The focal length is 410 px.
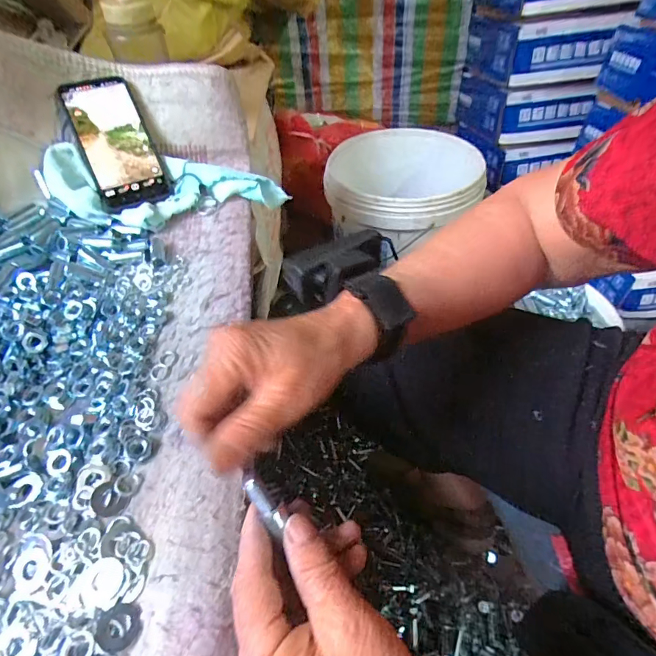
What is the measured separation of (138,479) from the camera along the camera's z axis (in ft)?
0.870

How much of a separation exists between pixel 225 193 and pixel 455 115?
3.264ft

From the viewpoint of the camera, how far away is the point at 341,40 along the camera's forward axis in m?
1.128

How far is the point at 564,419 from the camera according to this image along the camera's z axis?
372 millimetres

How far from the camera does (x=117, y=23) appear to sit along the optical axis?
544 mm

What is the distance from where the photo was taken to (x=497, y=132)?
3.227ft

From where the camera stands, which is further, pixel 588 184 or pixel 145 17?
pixel 145 17

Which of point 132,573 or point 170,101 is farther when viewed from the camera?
point 170,101

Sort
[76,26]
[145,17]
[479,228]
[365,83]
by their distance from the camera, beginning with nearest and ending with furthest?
[479,228] < [145,17] < [76,26] < [365,83]

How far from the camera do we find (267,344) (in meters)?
0.216

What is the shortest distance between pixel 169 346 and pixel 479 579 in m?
0.552

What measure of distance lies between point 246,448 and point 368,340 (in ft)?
0.313

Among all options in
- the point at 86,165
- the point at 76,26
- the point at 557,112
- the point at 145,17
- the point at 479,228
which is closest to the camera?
the point at 479,228

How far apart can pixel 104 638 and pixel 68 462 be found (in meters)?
0.110

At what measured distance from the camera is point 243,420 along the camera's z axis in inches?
7.88

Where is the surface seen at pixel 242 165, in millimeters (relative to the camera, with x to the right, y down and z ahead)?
(-108, -206, 522)

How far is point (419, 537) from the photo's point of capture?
0.617m

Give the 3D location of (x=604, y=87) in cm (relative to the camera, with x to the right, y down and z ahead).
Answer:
(55.6, -48.5, 83.3)

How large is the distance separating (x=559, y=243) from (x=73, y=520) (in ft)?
1.171

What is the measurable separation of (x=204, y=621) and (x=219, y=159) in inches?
18.80

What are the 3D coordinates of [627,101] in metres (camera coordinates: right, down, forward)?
(0.584, -0.440, 0.805)

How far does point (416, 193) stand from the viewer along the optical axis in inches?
35.94

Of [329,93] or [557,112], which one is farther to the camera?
[329,93]
